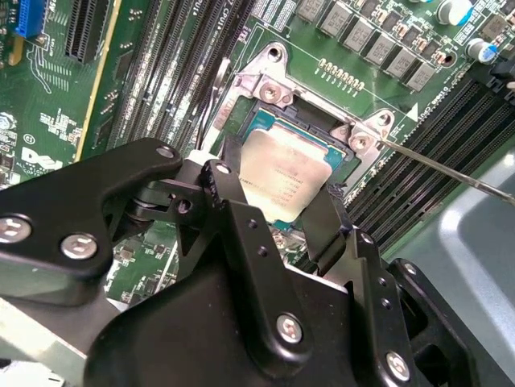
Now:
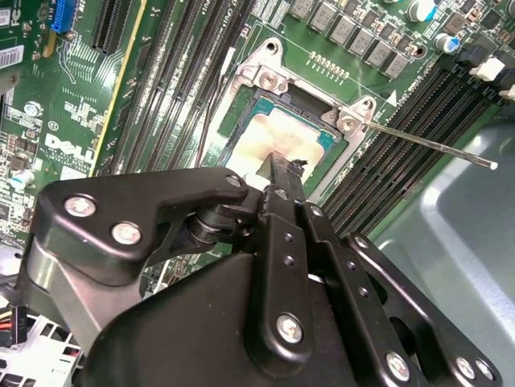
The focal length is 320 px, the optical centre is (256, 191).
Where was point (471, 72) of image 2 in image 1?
[509, 86]
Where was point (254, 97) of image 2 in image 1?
[253, 110]
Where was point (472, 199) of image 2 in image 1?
[501, 228]
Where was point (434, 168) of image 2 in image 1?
[457, 189]
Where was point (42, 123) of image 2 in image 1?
[16, 136]
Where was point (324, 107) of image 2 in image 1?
[334, 122]
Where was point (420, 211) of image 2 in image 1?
[438, 235]
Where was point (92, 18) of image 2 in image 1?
[66, 19]
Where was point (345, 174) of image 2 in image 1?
[356, 194]
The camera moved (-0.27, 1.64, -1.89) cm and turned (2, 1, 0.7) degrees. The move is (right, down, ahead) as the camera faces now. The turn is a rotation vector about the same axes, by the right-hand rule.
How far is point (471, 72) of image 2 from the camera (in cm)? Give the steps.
Same point in image 1: (509, 86)
Lens distortion: small
With the camera's turn undone = (509, 86) rotated by (-2, -1, -0.7) degrees = (496, 97)
Disparity in x = 496 - 471 = 25 px
Pixels from centre = 496 - 256 = 240 px
Depth = (focal length * move right - pixels from centre * move ahead) / disparity = (320 * (-0.27) - 240 * (-1.89)) / 25 = (-86.4 - (-453.6)) / 25 = 367.2 / 25 = 14.7 cm
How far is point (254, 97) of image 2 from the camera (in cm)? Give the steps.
Same point in image 1: (253, 110)
Lens distortion: small
With the camera's turn undone = (253, 110) rotated by (-2, -1, -0.7) degrees = (247, 122)
Disparity in y = 122 - 97 = 25 px
Pixels from centre = 122 - 191 = -69 px
Depth = (focal length * move down - pixels from centre * move ahead) / disparity = (320 * 1.64 - (-69) * (-1.89)) / 25 = (524.8 - 130.41) / 25 = 394.39 / 25 = 15.8 cm
